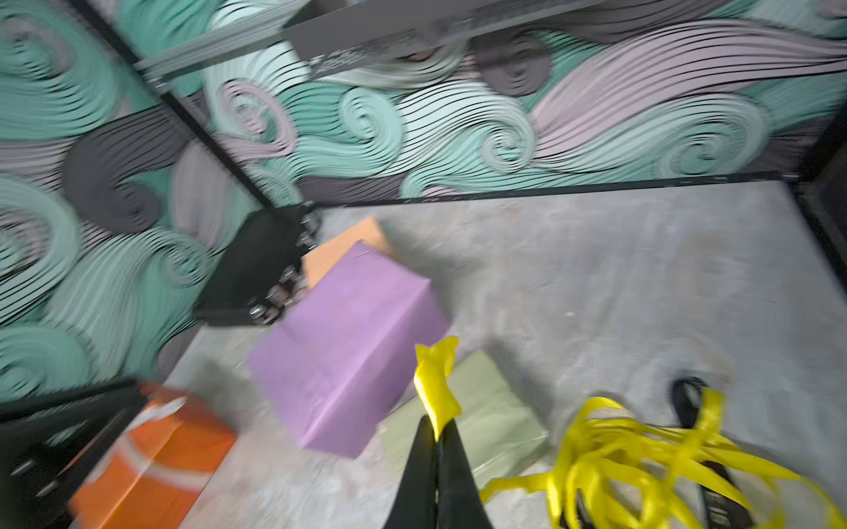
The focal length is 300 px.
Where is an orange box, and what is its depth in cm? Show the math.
Location: (369, 228)
Edges: (303, 266), (384, 235)
Size in the image = sqrt((384 - 303)^2 + (266 - 235)^2) = 87 px
Real size ≈ 17.2 cm
Depth = focal length * real size / size in the image = 300 * 17.2 / 87 = 59.3 cm
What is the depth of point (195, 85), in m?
0.671
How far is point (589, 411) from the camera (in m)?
0.386
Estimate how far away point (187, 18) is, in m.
0.556
